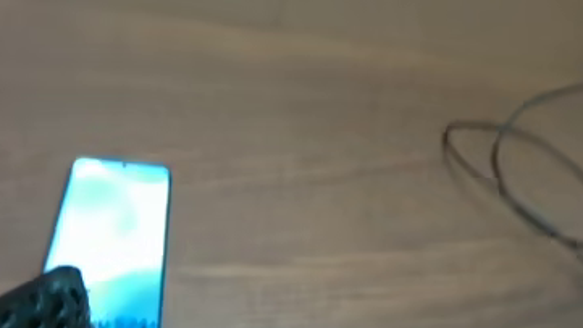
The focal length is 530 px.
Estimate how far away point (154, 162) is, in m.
0.445
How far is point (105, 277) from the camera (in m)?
0.340
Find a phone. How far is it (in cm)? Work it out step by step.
Position in the image: (109, 243)
Opposite edges: (48, 251), (164, 261)
Apparent span = sqrt((164 - 48)**2 + (261 - 251)**2) = 116 px
True span ~ 7.3 cm
Depth = focal length * true span / apparent span = 530 * 7.3 / 116 = 33.4 cm
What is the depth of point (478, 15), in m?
0.841
